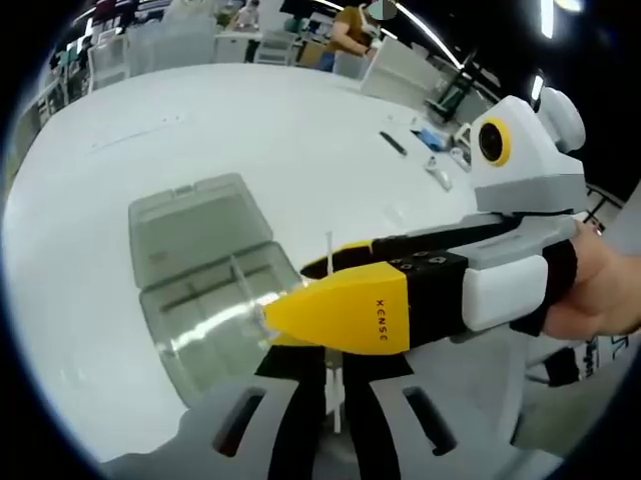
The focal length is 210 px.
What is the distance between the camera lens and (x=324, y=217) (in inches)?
13.17

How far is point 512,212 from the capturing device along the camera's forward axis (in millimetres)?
89

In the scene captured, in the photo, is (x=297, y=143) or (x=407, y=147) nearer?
(x=297, y=143)

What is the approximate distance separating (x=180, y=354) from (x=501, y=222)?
0.296m

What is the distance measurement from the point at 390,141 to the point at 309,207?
0.448 meters

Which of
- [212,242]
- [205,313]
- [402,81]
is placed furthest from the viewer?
[402,81]

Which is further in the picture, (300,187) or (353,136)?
(353,136)

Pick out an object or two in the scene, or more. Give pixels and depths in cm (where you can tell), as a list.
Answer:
- person (351, 28)
- black pen (396, 144): 61.4 cm
- white table (250, 130): 40.2 cm
- clear plastic divider (329, 250)
- clear guide box (200, 310)

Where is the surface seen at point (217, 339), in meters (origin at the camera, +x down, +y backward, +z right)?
(0.112, -0.182, -0.117)

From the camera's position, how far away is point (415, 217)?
0.434 meters

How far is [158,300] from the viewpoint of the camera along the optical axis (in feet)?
0.523

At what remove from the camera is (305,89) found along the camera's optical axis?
2.260 feet

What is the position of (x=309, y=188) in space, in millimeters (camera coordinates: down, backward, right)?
(-77, -361, -33)

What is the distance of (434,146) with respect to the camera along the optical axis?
32.58 inches

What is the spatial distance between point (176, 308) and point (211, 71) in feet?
2.934

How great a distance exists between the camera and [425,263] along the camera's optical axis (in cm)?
6.2

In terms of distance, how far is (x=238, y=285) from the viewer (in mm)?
226

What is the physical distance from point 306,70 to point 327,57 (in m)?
0.320
